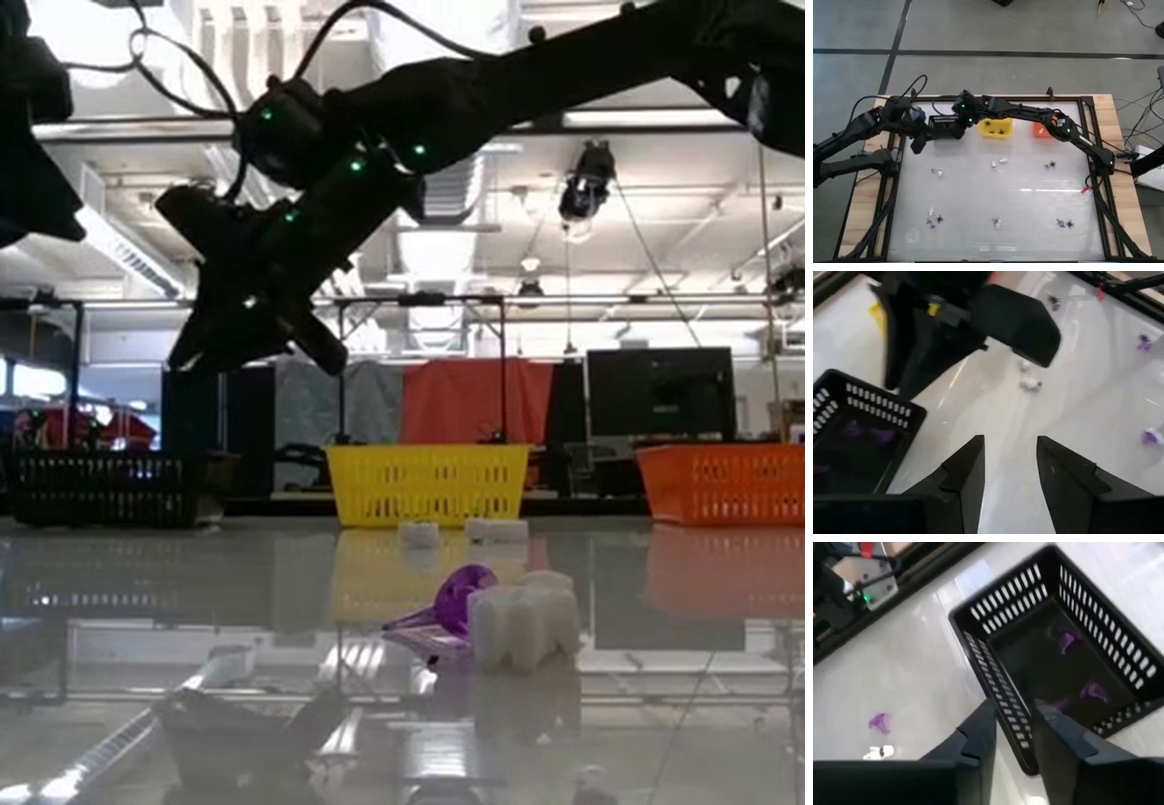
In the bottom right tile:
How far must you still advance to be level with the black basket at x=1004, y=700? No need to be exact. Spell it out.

Three inches

